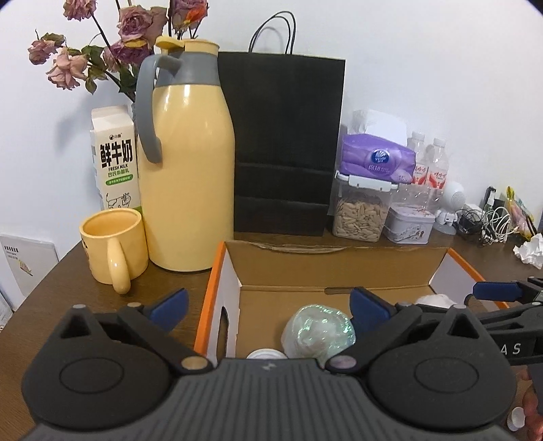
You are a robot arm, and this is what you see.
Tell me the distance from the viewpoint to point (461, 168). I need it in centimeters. roughly 53.6 cm
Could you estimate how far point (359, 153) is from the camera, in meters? roughly 0.402 m
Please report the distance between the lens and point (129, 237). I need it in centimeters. roughly 29.0 cm
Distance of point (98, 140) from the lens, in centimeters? roughly 32.1 cm
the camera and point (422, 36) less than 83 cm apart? yes
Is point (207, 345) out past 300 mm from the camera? no
